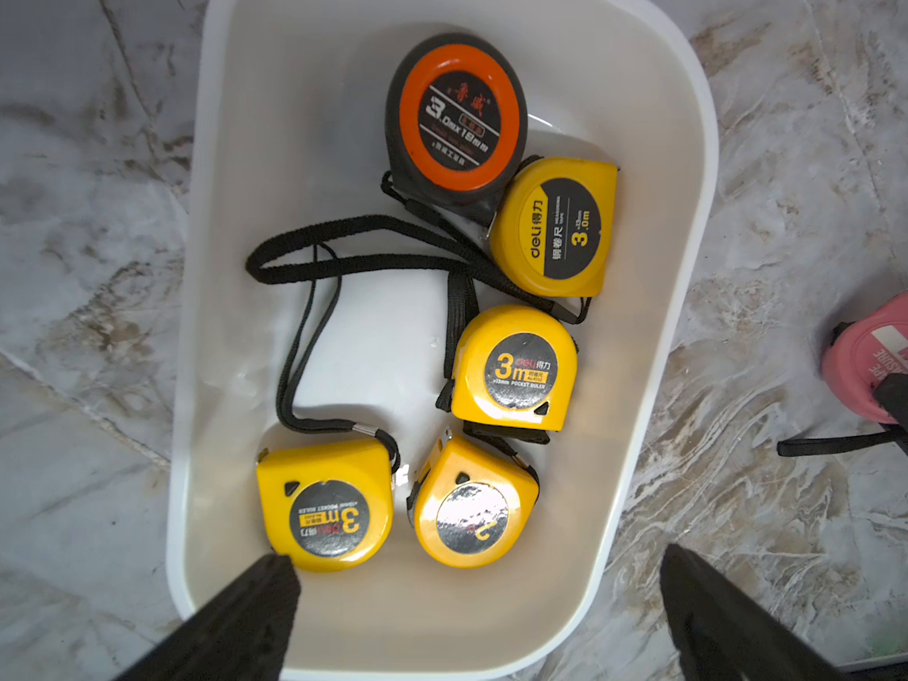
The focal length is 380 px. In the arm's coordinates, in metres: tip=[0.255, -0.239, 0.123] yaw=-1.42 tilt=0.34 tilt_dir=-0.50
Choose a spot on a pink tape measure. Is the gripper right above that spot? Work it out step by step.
Pink tape measure: pixel (903, 341)
Spot straight below the gripper: (435, 412)
Offset right in the image ≈ 0.270 m
Offset up in the image ≈ 0.029 m
Image right, in the arm's axes = (cos(yaw), sin(yaw)) = (cos(-1.42), sin(-1.42)) = (0.150, -0.989)
Image up, in the arm's axes = (-sin(yaw), cos(yaw)) = (0.989, 0.150)
Move = offset right × image right + offset up × image up = 0.270 × (0.150, -0.989) + 0.029 × (0.989, 0.150) = (0.069, -0.263) m
Target = tip + move = (0.255, -0.239) + (0.069, -0.263) = (0.324, -0.502) m
Distance to move = √(0.069² + (-0.263)²) = 0.272 m
Lined up (within 0.02 m)? 0.272 ≥ 0.02, so no
